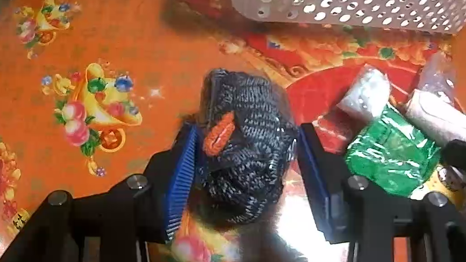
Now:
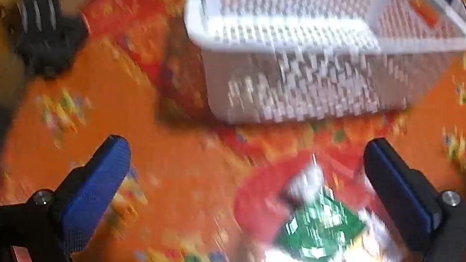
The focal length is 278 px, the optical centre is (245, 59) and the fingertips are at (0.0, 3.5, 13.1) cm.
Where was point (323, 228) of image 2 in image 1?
[394, 150]
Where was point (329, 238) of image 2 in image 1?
[403, 166]
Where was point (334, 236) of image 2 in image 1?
[407, 164]
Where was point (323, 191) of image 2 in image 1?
[389, 102]
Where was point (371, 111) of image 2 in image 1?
[416, 32]
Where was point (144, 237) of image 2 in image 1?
[134, 167]
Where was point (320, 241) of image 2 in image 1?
[392, 168]
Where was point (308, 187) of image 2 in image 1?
[372, 94]
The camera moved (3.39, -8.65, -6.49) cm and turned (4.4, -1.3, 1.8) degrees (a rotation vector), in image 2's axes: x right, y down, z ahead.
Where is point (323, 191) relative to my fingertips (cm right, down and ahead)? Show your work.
In image 1: (389, 102)
Lens distortion: large, but it mostly cancels out here
Without the rotation = (389, 102) rotated by (-4.4, 1.3, -1.8) degrees = (401, 120)
Parallax in x = 401 - 323 = 78 px
Pixels from centre = 401 - 245 = 156 px
Depth = (focal length * move right - pixels from centre * move ahead) / parallax = (278 * 3.39 - 156 * (-6.49)) / 78 = (942.42 - (-1012.44)) / 78 = 1954.86 / 78 = 25.1 cm
Right of the camera ~ 7.8 cm
Down from the camera ~ 13.4 cm
From the fingertips = (right, down, depth) - fingertips = (7.8, 13.4, 25.1) - (0.0, 3.5, 13.1) = (7.8, 9.9, 12.0) cm
Between the fingers? no
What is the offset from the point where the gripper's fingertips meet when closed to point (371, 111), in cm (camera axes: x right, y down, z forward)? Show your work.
In image 1: (416, 32)
Lens distortion: too large to triangulate
Estimated depth ~ 33.6 cm
Right of the camera ~ 16.6 cm
Down from the camera ~ 6.9 cm
From the fingertips = (right, down, depth) - fingertips = (16.6, 6.9, 33.6) - (0.0, 3.5, 13.1) = (16.6, 3.4, 20.5) cm
Between the fingers? no
